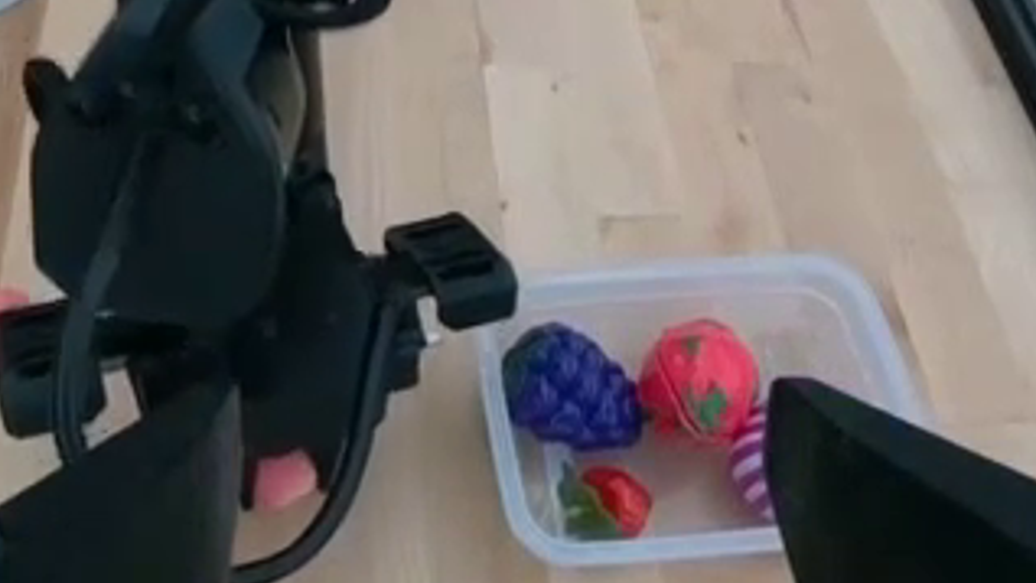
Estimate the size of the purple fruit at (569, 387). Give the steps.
Physical size ≈ 5.2 cm
Edge pixels: (506, 387), (633, 387)
Size in pixels = 633 - 506 = 127 px
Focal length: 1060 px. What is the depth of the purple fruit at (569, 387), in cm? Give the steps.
Depth = focal length * physical size / size in pixels = 1060 * 5.2 / 127 = 43.4 cm
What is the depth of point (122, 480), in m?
0.080
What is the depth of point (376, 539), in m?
0.428
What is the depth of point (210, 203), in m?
0.243
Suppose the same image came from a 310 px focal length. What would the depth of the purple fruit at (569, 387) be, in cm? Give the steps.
Depth = focal length * physical size / size in pixels = 310 * 5.2 / 127 = 12.7 cm
